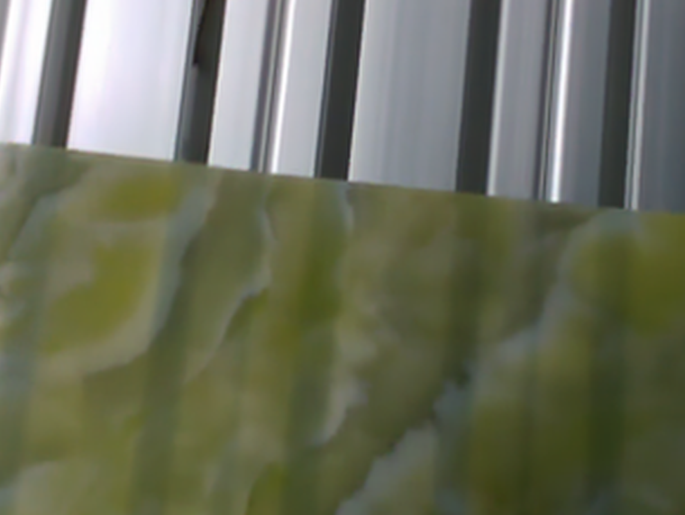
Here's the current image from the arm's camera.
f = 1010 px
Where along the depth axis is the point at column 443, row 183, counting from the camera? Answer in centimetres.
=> Approximately 28.5 centimetres
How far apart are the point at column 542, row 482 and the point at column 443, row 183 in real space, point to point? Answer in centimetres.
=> Approximately 8.6 centimetres
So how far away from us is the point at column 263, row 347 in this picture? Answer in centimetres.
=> Approximately 27.6 centimetres
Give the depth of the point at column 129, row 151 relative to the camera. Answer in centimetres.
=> Approximately 28.9 centimetres
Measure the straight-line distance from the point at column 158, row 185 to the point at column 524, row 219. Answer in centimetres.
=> Approximately 10.2 centimetres
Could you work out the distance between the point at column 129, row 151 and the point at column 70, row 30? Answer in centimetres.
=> Approximately 4.0 centimetres
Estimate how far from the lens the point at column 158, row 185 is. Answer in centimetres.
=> Approximately 28.5 centimetres
